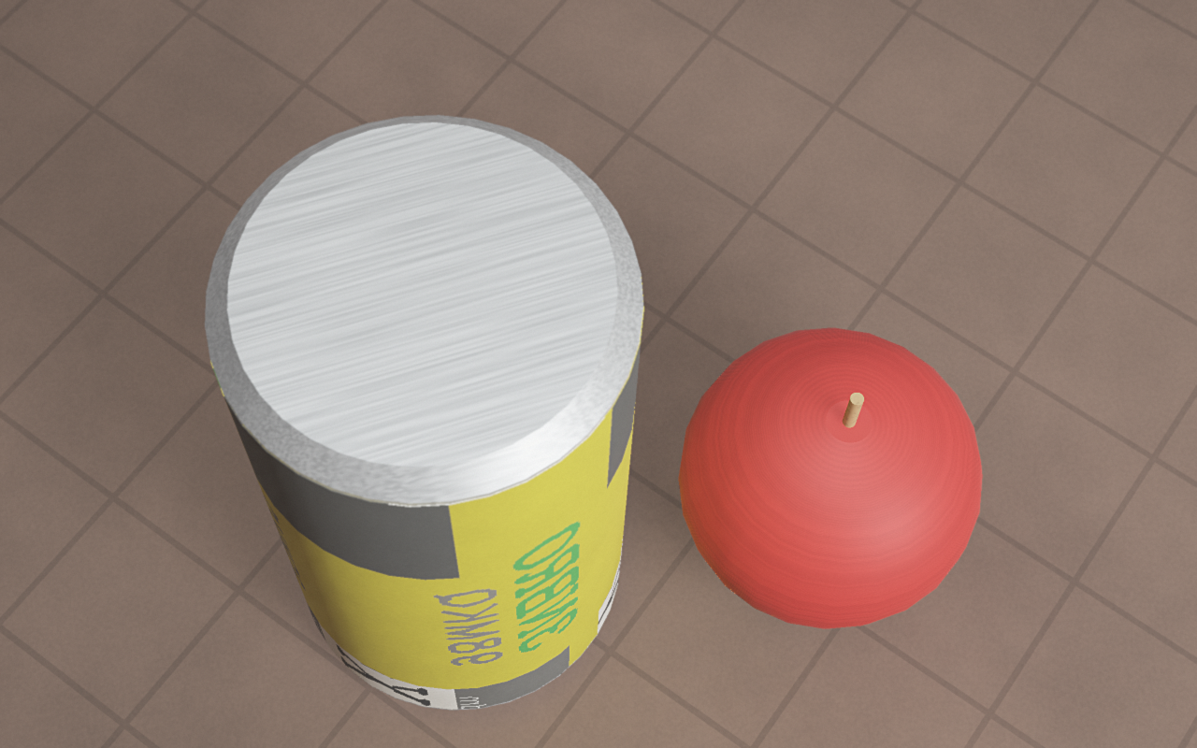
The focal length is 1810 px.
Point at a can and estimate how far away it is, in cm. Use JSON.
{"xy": [437, 398], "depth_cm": 26.1}
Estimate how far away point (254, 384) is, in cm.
26.2
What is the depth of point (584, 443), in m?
0.266
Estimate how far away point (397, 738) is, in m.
0.363
